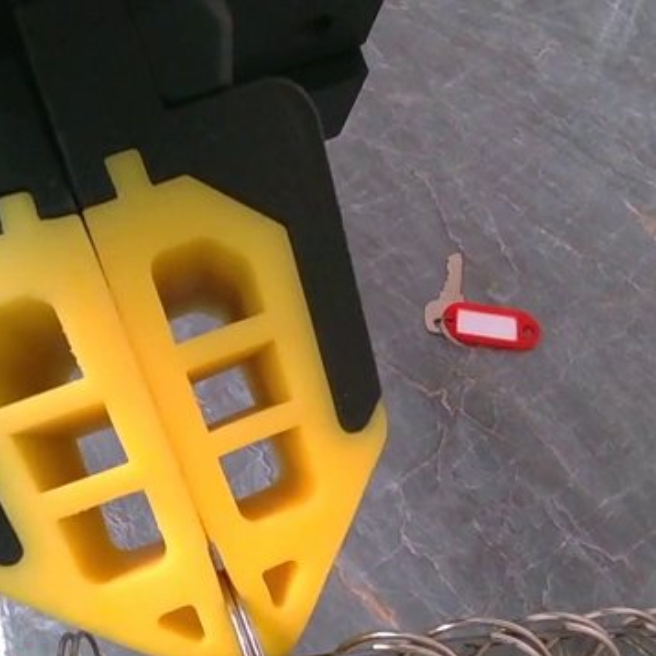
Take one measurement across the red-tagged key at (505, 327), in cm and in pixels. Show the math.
Actual span ~ 4.8 cm
Endpoints: (444, 320), (540, 332)
Span in the image = sqrt((540 - 444)**2 + (332 - 320)**2) = 97 px
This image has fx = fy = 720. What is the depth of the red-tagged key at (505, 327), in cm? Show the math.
Depth = focal length * actual span / span in the image = 720 * 4.8 / 97 = 35.6 cm
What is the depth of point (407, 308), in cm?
36.3
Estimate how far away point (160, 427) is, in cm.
8.4
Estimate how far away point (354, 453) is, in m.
0.091
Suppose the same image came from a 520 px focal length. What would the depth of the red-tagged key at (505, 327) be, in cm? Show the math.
Depth = focal length * actual span / span in the image = 520 * 4.8 / 97 = 25.7 cm
